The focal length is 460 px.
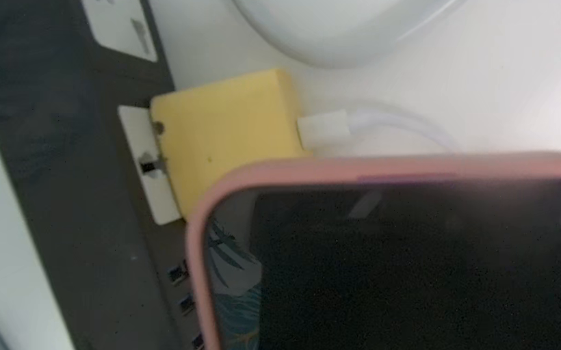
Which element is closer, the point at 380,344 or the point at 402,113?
the point at 380,344

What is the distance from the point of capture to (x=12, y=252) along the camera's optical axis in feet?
0.703

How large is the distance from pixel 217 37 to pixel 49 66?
0.185 ft

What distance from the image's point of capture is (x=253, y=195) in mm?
77

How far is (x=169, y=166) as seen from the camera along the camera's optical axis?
0.163m

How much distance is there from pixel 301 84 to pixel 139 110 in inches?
2.09

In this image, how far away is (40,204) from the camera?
151mm

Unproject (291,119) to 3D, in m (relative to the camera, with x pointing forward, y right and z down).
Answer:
(0.157, 0.006, -0.016)

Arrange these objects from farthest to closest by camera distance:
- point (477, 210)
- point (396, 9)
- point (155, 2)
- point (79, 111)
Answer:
1. point (155, 2)
2. point (396, 9)
3. point (79, 111)
4. point (477, 210)

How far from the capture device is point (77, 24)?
0.146 meters

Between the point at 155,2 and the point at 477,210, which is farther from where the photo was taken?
the point at 155,2

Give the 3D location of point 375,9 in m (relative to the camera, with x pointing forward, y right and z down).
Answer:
(0.169, 0.035, -0.055)

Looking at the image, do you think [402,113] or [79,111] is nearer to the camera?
[79,111]

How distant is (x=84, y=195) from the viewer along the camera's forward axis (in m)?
0.149

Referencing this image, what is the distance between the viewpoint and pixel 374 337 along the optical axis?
0.075 meters

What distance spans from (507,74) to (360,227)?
119 mm

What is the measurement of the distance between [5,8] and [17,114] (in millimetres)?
25

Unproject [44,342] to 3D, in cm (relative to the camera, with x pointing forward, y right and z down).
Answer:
(21.5, -9.0, 6.5)

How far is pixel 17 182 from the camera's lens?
0.152 meters

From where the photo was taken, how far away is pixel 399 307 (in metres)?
0.073

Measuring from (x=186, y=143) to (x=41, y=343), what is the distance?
0.366 ft

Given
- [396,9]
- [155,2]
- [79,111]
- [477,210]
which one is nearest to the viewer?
[477,210]

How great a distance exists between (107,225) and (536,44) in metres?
0.150
